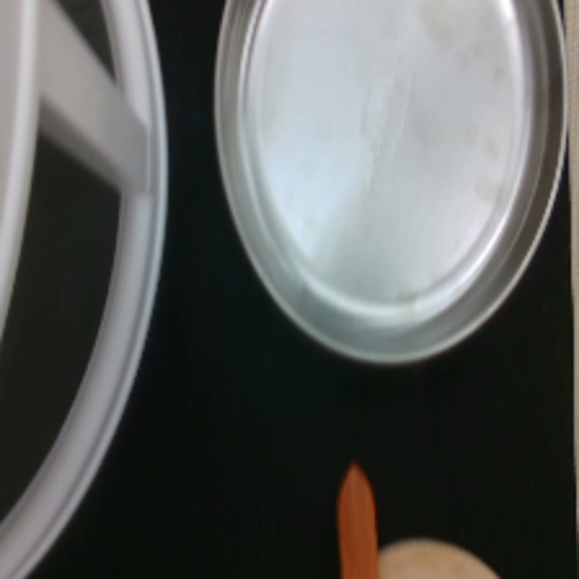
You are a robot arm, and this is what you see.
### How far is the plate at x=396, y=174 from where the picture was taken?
About 31.2 centimeters.

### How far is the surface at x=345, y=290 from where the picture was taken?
About 30.9 centimeters.

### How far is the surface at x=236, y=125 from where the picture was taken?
About 31.0 centimeters.

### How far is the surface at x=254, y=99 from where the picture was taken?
About 31.2 centimeters.

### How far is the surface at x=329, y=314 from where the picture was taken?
About 30.7 centimeters.

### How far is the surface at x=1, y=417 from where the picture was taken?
About 29.4 centimeters.

